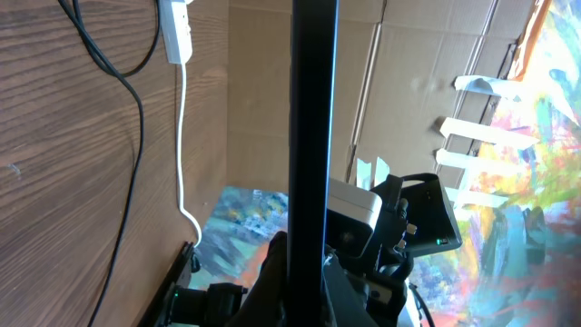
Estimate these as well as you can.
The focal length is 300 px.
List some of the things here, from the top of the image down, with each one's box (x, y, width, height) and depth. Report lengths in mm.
- colorful abstract painting: [410, 0, 171, 327], 1218 mm
- white power strip: [159, 0, 33, 64], 462 mm
- cardboard sheet: [227, 0, 306, 192], 928 mm
- colorful abstract painting: [190, 187, 98, 102], 1200 mm

